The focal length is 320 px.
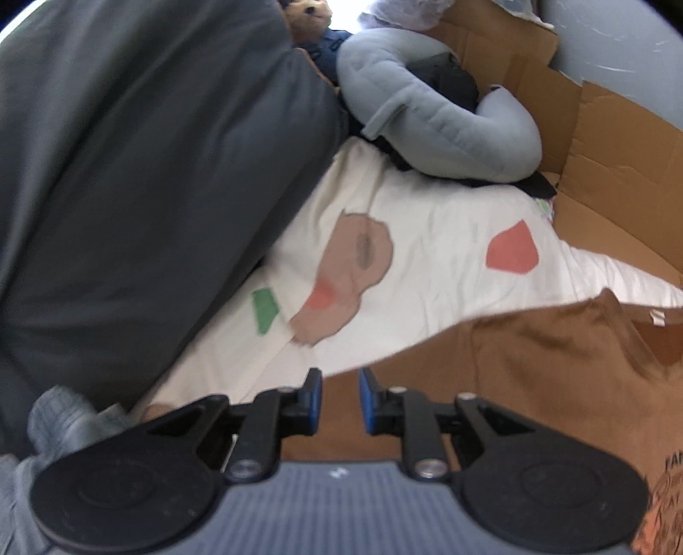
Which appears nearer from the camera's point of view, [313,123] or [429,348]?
[429,348]

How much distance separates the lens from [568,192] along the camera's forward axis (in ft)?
1.406

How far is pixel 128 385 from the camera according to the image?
27.1 centimetres

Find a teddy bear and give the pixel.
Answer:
(307, 16)

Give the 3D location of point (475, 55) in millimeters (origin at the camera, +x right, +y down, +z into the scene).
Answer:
(216, -381, 348)

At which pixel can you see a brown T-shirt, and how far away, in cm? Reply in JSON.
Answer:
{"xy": [533, 363], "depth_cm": 24.5}

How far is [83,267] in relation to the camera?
8.04 inches

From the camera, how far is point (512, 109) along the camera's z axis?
31.5cm

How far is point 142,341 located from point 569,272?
473 millimetres

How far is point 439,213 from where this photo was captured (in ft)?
1.016

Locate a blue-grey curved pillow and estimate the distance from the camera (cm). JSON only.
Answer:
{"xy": [448, 127], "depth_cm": 27.0}

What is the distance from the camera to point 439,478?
0.180ft

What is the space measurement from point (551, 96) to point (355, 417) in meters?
0.532

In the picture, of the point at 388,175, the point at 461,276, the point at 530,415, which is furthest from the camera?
the point at 388,175

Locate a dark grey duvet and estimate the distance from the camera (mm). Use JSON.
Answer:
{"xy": [149, 192], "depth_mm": 226}

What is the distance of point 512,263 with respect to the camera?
28.6 cm

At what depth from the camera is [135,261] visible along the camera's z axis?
240mm

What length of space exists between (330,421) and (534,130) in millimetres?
435

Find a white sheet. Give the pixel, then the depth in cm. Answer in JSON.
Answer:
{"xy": [427, 278], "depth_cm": 29.7}

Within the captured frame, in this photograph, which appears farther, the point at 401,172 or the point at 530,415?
the point at 401,172

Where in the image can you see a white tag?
(658,318)

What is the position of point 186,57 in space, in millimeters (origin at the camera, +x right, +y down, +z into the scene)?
(-135, -215, 194)

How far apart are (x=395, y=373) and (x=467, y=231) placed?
0.531 feet
